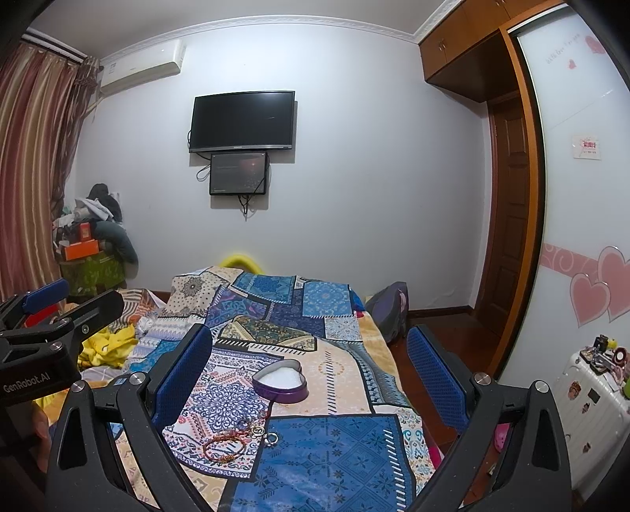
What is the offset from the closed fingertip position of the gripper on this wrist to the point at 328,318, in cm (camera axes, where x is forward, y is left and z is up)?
(76.0, -8.1, -17.9)

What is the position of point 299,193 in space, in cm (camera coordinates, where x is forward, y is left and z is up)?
(162.5, 5.4, 45.6)

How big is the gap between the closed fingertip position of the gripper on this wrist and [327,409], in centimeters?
29.9

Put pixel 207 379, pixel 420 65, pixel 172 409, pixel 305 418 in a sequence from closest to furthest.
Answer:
pixel 172 409
pixel 305 418
pixel 207 379
pixel 420 65

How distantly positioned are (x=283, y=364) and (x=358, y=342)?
14.94 inches

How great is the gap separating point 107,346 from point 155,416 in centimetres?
76.4

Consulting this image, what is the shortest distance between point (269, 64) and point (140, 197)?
1.42 metres

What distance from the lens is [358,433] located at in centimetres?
28.4

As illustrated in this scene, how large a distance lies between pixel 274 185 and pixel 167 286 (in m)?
1.15

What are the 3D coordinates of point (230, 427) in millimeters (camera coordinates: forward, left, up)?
(302, 119, -261)

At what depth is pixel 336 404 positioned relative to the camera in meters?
0.35

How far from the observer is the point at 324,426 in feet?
0.99

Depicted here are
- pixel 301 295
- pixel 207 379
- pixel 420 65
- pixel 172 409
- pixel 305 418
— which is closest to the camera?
pixel 172 409

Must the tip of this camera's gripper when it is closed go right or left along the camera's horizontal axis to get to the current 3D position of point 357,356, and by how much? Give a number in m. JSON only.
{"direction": "right", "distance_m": 0.135}

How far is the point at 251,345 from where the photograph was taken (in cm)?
53.7

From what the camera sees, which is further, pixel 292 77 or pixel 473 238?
pixel 473 238

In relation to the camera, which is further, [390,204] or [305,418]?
[390,204]

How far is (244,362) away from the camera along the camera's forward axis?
485 millimetres

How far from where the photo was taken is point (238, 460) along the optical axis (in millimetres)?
234

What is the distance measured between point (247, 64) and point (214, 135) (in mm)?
652

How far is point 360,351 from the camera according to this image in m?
0.69

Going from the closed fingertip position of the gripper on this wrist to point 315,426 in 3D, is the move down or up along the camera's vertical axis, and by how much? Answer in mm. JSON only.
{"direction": "down", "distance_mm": 213}

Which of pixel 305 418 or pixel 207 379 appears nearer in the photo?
pixel 305 418

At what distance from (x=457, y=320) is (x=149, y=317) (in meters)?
2.26

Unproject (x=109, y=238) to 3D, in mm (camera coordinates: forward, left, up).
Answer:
(1342, 1445, 159)

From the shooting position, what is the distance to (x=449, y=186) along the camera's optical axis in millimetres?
1672

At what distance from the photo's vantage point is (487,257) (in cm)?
171.5
